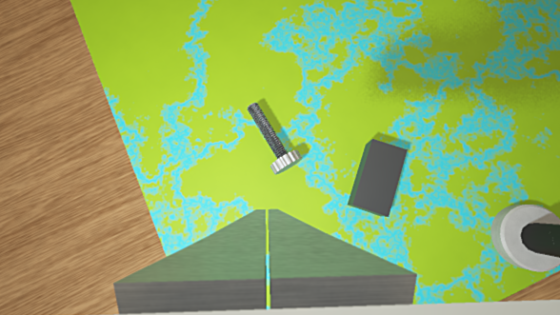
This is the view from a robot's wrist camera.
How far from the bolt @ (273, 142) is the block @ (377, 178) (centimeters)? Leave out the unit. 15.7
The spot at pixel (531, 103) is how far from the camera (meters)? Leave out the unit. 0.422
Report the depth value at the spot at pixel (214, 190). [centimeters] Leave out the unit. 41.1
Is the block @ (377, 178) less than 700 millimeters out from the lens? yes
